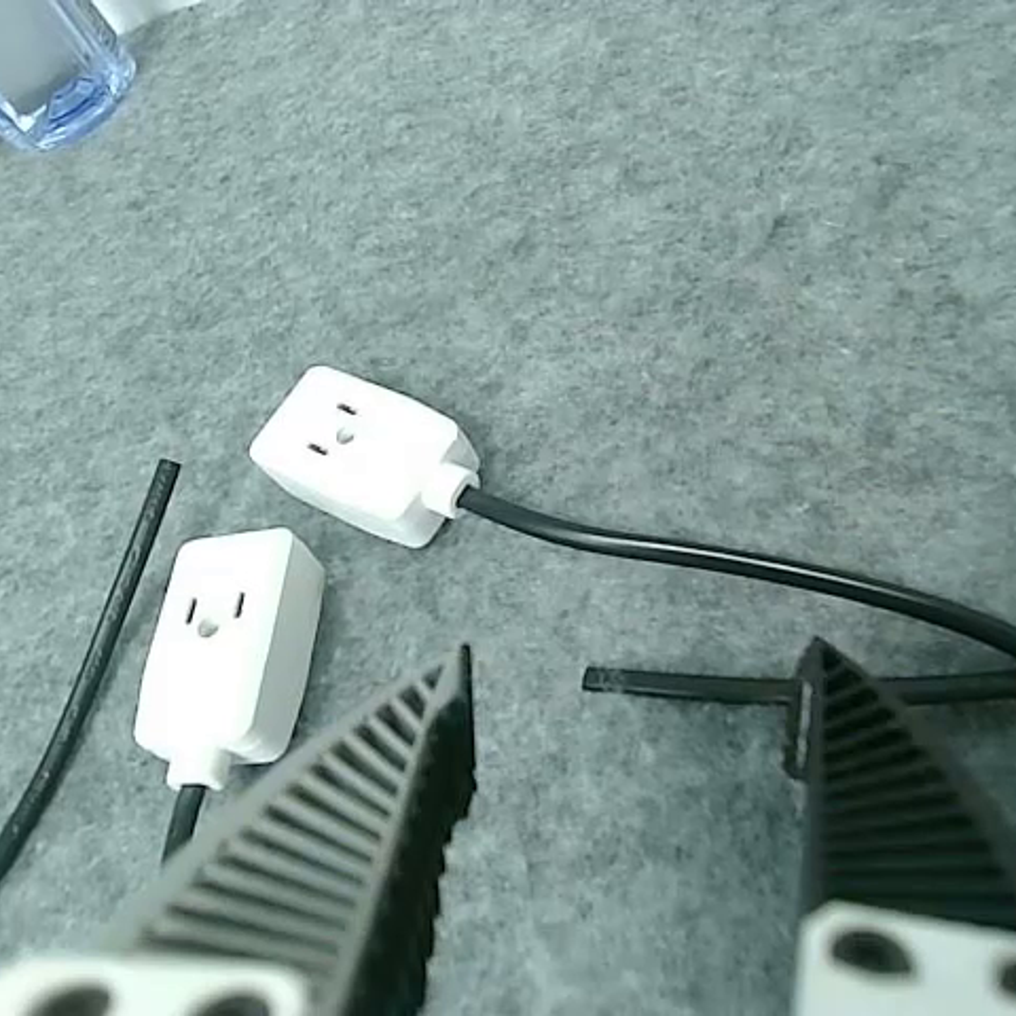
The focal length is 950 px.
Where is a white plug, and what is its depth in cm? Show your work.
Position in the image: (227, 665)
Endpoints: (200, 785), (257, 533)
Size in pixels = sqrt((257 - 200)^2 + (785 - 533)^2) = 258 px
Real size ≈ 5.5 cm
Depth = focal length * real size / size in pixels = 950 * 5.5 / 258 = 20.3 cm
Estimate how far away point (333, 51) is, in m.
0.345
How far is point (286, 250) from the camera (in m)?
0.299
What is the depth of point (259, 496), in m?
0.253
